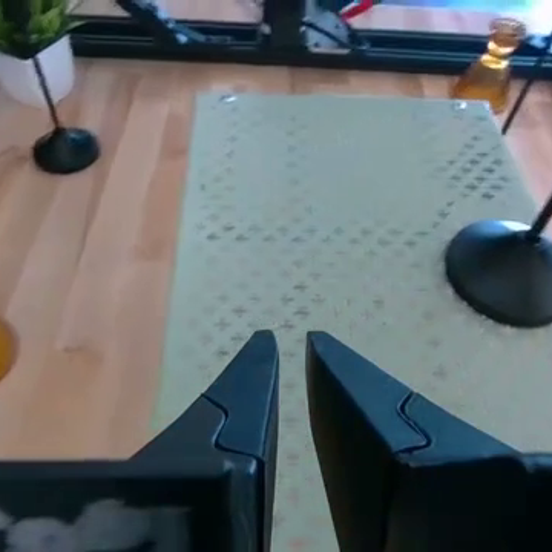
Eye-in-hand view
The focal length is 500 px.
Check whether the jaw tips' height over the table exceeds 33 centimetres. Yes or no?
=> No
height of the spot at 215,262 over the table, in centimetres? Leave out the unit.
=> 13.5
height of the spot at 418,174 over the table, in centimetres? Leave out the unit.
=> 13.4
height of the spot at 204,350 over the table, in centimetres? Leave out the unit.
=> 13.5
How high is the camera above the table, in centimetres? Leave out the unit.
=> 34.6
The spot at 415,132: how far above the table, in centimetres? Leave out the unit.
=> 13.4
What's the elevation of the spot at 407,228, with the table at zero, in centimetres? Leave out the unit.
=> 13.4
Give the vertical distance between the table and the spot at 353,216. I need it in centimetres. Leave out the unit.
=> 13.4
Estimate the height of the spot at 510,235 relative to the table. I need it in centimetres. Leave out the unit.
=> 15.4
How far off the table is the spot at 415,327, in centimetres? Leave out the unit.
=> 13.4
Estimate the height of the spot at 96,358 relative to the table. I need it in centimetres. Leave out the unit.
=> 0.0
